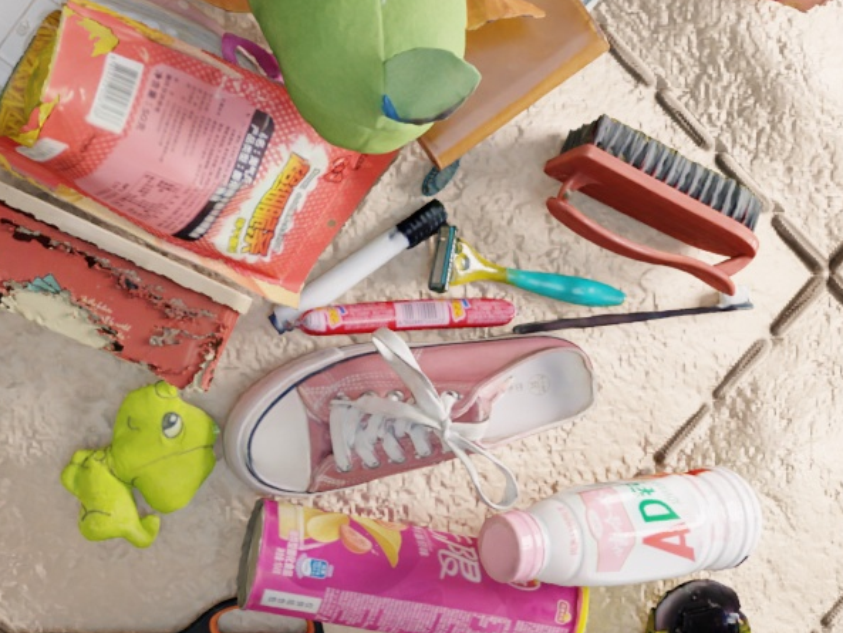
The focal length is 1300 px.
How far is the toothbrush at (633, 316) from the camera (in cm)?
83.7
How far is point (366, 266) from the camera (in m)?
0.804
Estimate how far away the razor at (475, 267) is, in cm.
83.0
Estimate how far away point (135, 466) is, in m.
0.779
